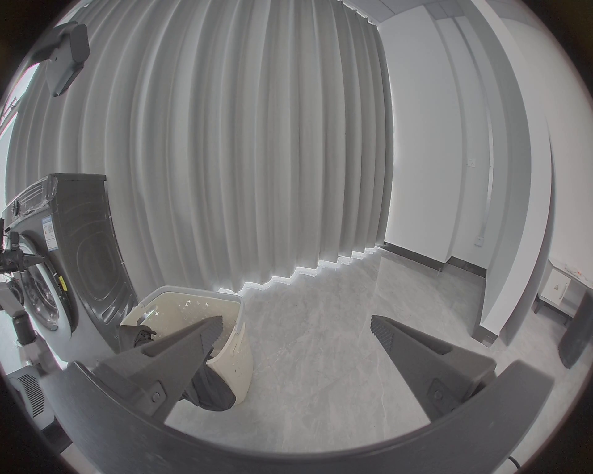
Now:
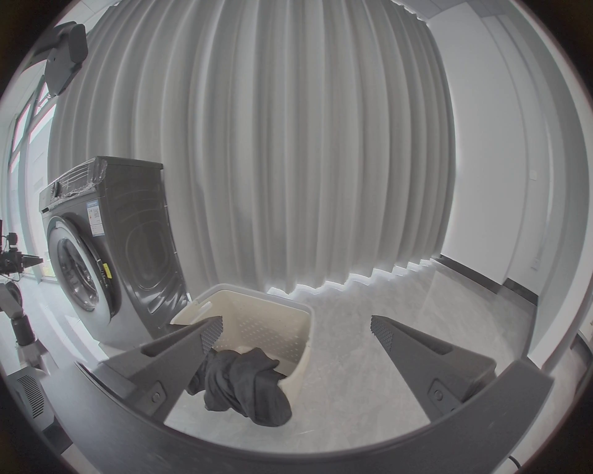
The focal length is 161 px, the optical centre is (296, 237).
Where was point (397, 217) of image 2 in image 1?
[335, 211]
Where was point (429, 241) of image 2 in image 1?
[371, 230]
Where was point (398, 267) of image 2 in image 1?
[343, 256]
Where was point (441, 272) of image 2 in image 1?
[386, 257]
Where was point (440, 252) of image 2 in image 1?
[383, 239]
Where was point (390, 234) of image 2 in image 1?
[329, 227]
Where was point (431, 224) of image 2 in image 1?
[371, 215]
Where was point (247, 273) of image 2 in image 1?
[194, 277]
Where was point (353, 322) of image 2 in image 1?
[298, 311]
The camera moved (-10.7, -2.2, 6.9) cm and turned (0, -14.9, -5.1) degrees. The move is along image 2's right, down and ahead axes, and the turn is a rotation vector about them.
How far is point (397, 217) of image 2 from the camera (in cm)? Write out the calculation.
Match in image 1: (335, 211)
Lens distortion: too large to triangulate
Estimated depth ~ 105.2 cm
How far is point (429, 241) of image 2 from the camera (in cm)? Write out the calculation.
Match in image 1: (371, 230)
Lens distortion: too large to triangulate
Estimated depth ~ 127.9 cm
